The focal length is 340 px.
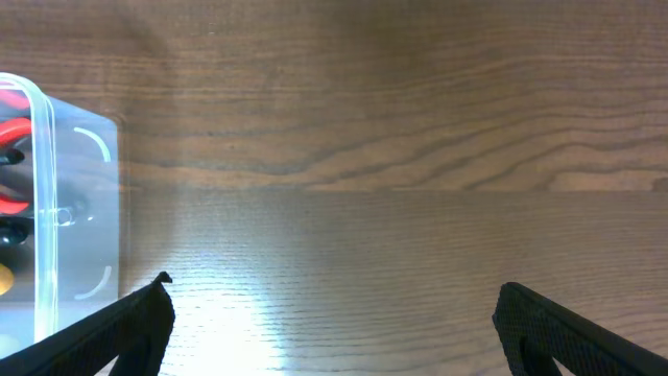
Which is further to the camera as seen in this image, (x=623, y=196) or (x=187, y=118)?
(x=623, y=196)

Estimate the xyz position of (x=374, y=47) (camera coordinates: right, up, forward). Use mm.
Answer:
(38, 121, 294)

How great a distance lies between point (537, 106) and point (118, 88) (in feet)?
1.204

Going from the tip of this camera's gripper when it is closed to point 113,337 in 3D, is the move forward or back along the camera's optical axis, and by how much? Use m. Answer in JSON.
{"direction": "back", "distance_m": 0.024}

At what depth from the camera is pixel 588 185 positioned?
12.20 inches

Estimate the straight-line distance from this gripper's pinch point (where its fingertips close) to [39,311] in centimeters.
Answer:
19.9

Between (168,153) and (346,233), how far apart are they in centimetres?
16.8

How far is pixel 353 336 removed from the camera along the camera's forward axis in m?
0.304

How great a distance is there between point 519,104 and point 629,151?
0.115 m

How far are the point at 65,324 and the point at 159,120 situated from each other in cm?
19.3

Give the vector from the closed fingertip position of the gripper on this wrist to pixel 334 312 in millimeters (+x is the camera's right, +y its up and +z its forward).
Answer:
(3, -78, 207)

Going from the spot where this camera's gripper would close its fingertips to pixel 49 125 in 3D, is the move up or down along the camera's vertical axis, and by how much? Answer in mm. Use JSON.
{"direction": "up", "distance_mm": 71}

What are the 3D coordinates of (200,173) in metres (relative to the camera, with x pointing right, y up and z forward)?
(-0.112, 0.011, 0.291)

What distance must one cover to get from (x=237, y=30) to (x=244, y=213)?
0.156 metres

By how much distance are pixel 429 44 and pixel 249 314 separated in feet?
0.939

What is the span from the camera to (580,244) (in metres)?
0.312

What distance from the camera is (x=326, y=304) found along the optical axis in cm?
30.1

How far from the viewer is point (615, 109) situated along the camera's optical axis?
0.308m

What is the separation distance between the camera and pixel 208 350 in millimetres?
298

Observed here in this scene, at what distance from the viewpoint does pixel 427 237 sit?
304 millimetres

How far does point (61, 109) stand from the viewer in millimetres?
281

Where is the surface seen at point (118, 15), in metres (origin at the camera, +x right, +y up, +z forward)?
(-0.179, 0.144, 0.282)

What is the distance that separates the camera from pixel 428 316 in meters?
0.307

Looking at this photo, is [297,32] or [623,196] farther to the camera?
[623,196]
